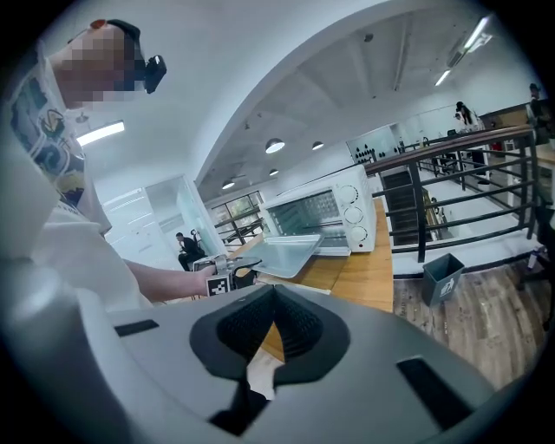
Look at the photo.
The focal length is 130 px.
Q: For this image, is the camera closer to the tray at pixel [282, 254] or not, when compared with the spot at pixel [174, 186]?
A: yes
